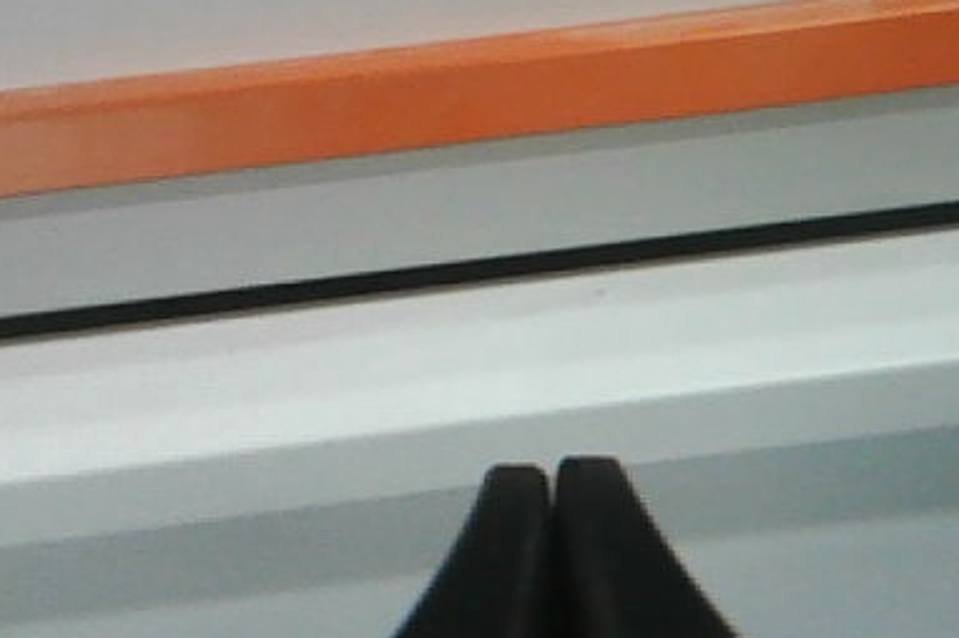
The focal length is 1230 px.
If the end effector travels 30 cm straight along where it's pointed, does it stop short of the white ledge at column 533, row 393?
No
For alignment with the white ledge at column 533, row 393, what lateral step should the arm take?
For the white ledge at column 533, row 393: 0.1 cm left.
